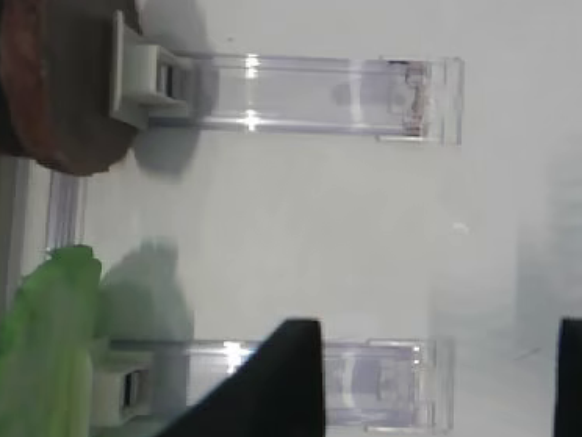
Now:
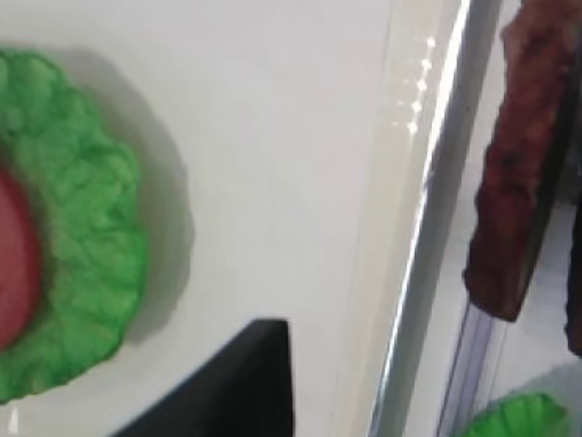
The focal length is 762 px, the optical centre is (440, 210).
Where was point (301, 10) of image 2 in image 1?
out of view
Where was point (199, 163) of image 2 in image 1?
out of view
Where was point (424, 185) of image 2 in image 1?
out of view
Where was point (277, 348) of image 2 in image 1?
on the gripper
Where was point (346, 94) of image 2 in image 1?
out of view
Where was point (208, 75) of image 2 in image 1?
out of view
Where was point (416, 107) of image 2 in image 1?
out of view
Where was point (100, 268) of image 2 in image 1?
out of view
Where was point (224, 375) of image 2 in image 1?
on the gripper
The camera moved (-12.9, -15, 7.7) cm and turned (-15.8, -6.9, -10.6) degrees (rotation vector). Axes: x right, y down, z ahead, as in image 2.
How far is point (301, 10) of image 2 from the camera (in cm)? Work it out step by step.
In image 1: out of view, so can't triangulate
Estimated depth: about 24.9 cm
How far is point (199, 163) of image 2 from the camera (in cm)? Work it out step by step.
In image 1: out of view, so can't triangulate
Estimated depth: about 26.3 cm
